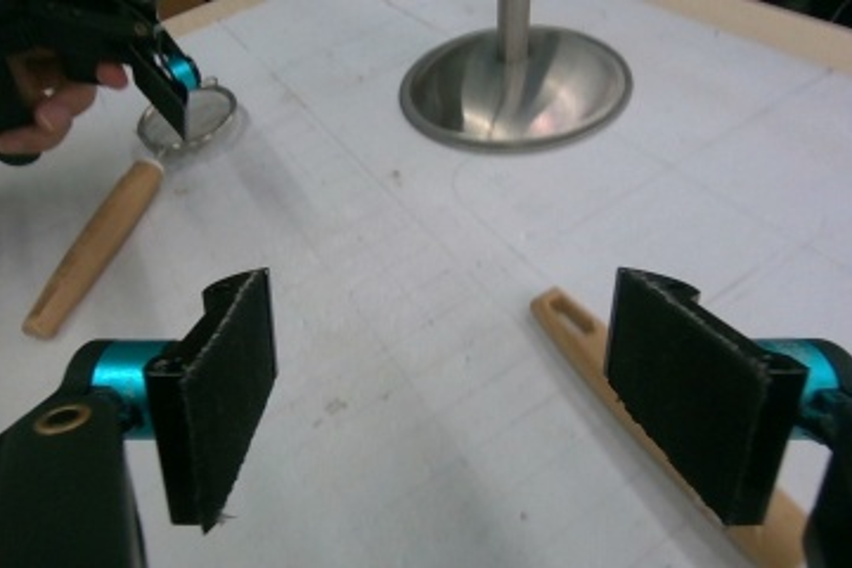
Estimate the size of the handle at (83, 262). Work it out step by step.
Physical size ~ 12.0 cm
Edge pixels: (32, 335), (154, 163)
Apparent size = sqrt((154 - 32)**2 + (335 - 163)**2) = 211 px
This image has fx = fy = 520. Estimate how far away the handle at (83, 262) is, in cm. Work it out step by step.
Depth = focal length * physical size / apparent size = 520 * 12.0 / 211 = 29.6 cm
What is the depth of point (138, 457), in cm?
21.0
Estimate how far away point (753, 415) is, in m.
0.067
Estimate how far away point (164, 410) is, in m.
0.066
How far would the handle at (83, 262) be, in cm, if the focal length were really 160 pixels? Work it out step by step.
Depth = focal length * physical size / apparent size = 160 * 12.0 / 211 = 9.1 cm
